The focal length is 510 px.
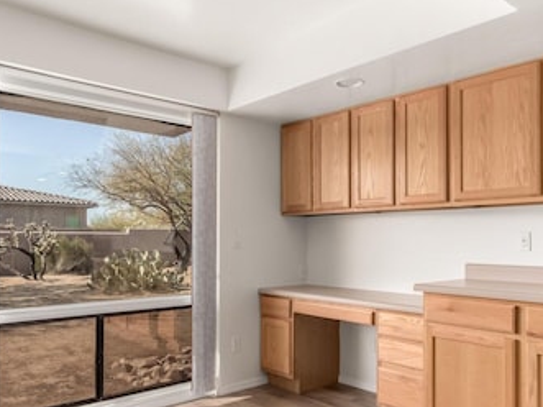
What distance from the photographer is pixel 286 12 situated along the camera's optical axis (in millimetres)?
3102

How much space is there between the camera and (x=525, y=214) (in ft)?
10.7

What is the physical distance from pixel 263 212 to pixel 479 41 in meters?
2.27

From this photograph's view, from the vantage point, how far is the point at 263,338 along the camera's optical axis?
4.29m

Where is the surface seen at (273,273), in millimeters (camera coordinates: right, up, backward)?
(16, -621, -4470)

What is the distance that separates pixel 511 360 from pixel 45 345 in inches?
113

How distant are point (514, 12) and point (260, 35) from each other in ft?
5.30

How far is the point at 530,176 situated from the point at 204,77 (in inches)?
93.1

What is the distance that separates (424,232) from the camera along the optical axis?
3.83m

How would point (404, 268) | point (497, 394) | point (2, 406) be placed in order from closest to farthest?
point (497, 394) → point (2, 406) → point (404, 268)

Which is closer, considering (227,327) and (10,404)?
(10,404)

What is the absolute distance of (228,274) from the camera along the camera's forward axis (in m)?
4.15

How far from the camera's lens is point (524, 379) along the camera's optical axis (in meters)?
2.60

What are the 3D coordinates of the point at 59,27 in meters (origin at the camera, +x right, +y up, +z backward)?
(-1.30, 1.08, -3.22)

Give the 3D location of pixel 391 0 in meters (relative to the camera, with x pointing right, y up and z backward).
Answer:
(0.65, 1.09, -2.85)

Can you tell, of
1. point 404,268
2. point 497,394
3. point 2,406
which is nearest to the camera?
point 497,394

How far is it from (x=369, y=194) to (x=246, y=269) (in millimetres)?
1228

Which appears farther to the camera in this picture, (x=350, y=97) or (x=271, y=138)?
(x=271, y=138)

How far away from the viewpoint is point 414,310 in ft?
10.5

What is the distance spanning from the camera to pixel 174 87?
3748mm

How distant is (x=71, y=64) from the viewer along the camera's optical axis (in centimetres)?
325

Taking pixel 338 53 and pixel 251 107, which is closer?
pixel 338 53

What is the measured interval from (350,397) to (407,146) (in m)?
1.98
